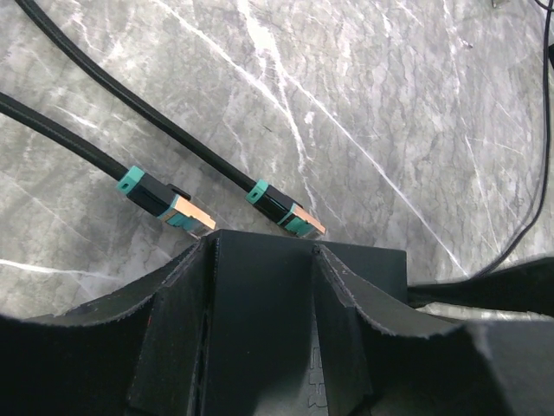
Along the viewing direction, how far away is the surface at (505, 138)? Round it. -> About 0.27 meters.
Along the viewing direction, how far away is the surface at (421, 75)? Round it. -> About 0.24 meters.
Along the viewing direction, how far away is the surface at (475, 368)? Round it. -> About 0.03 meters.
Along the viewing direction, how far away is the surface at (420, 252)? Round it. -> About 0.21 meters.
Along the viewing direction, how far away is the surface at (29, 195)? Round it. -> About 0.13 meters.
